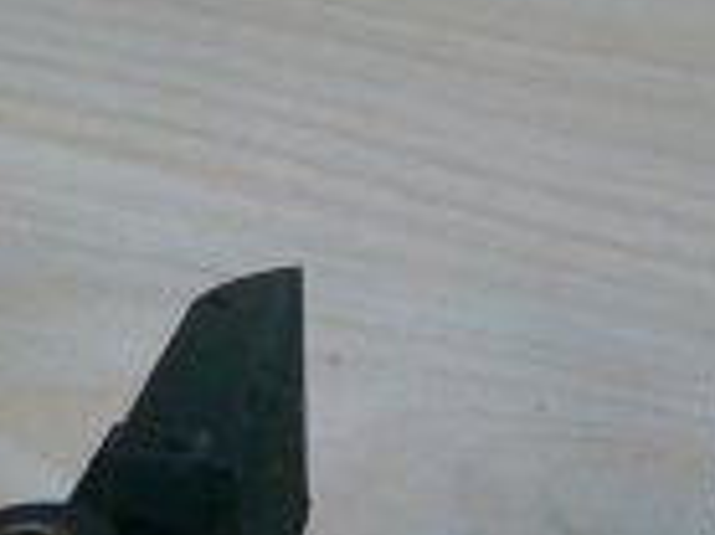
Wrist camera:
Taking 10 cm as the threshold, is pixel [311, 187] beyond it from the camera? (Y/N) Y
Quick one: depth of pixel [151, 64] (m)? 0.212 m from the camera.
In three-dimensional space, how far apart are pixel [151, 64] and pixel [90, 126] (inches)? roughly 0.7 in
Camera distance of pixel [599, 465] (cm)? 15.3 cm.
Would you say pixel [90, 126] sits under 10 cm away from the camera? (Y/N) N
